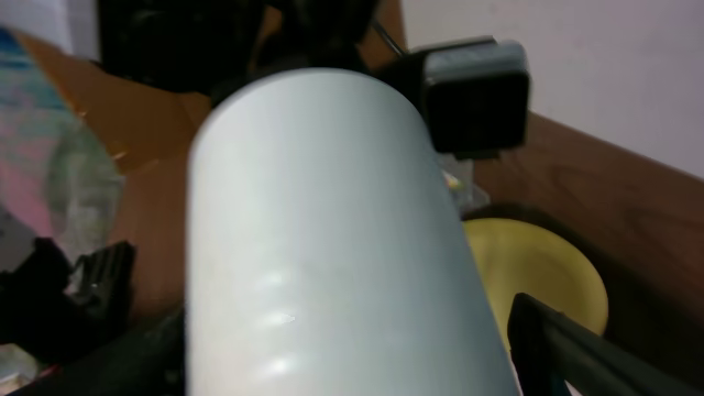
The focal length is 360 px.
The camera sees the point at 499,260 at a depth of 40 cm.
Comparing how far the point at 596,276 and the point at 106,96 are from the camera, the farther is the point at 106,96.
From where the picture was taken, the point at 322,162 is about 8 cm away.
